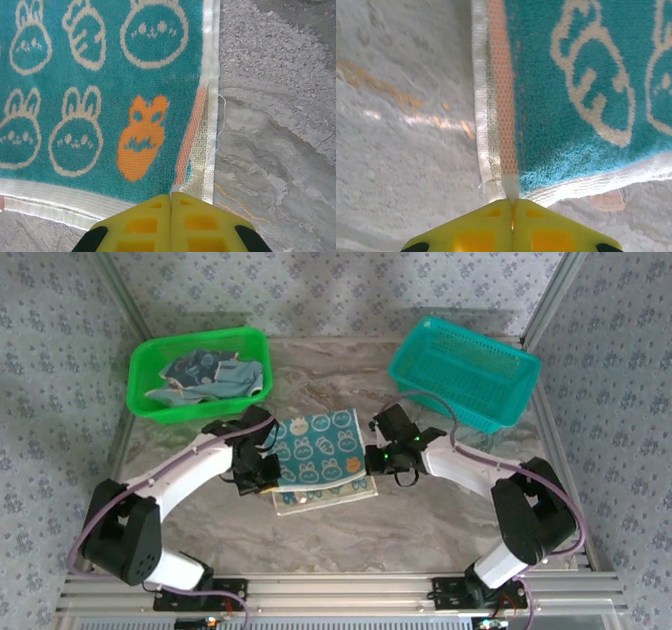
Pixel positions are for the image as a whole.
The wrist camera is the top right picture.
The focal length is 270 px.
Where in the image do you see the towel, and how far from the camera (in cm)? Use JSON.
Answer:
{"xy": [594, 53], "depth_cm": 12.0}

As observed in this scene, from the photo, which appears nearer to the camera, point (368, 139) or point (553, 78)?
point (553, 78)

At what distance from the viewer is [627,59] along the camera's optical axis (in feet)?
0.41

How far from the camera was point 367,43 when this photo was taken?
117mm

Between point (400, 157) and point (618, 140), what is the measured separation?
0.11 m

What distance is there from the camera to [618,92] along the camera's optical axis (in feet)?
0.41

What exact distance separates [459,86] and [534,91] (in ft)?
0.13

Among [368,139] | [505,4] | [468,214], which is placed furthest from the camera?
[368,139]

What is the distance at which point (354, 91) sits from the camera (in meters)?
0.12

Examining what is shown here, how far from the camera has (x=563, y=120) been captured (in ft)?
0.39

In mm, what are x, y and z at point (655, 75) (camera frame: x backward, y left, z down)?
(-129, -74, -25)

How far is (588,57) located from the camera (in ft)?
0.39

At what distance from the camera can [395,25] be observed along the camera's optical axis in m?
0.12

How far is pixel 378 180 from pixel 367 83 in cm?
5.7

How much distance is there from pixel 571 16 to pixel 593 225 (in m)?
0.16

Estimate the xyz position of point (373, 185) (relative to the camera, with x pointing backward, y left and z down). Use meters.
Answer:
(-0.152, 0.073, 0.033)

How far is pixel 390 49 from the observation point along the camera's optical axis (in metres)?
0.12

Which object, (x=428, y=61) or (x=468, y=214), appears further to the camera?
(x=428, y=61)
